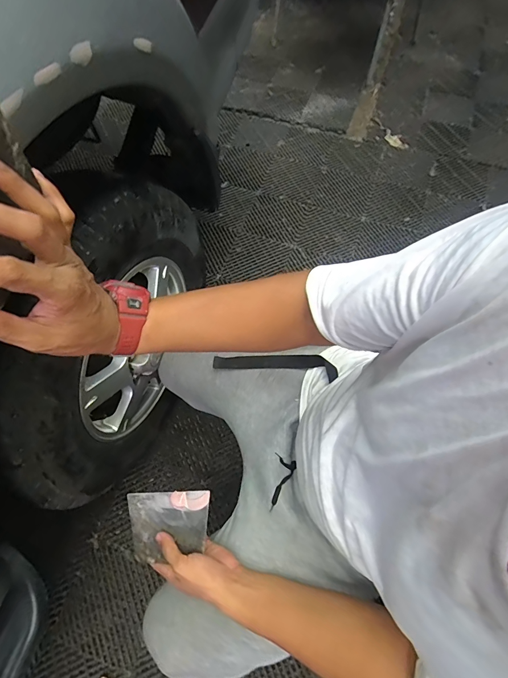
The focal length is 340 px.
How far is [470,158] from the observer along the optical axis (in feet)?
4.41

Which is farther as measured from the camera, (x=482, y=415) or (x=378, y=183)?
(x=378, y=183)

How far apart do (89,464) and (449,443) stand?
572 millimetres

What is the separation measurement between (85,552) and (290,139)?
1561 mm

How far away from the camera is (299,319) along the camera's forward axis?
391mm

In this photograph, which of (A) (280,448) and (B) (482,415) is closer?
(B) (482,415)

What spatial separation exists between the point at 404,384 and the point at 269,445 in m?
0.35

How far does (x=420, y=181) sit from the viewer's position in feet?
4.30

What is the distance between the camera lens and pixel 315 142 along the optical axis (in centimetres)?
141.3

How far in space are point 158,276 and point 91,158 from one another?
107.8 cm

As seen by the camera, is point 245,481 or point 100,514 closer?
point 245,481

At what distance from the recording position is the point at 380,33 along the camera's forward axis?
5.287 ft

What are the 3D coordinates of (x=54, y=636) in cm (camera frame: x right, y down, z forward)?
(-44.3, 66.0, 76.5)

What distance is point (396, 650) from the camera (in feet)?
1.23

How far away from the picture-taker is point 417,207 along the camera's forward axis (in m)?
1.24

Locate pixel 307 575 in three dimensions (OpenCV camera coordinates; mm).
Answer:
(78, 344, 501)

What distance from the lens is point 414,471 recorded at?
0.27m

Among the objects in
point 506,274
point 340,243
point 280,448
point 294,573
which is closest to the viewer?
point 506,274

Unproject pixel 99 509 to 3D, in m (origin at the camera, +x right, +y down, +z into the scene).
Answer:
(-0.390, 0.431, 0.874)

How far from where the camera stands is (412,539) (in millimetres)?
280

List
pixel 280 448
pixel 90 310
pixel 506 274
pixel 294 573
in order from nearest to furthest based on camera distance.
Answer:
pixel 506 274 → pixel 90 310 → pixel 294 573 → pixel 280 448

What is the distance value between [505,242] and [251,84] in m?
1.72

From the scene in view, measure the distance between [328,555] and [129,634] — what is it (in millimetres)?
576
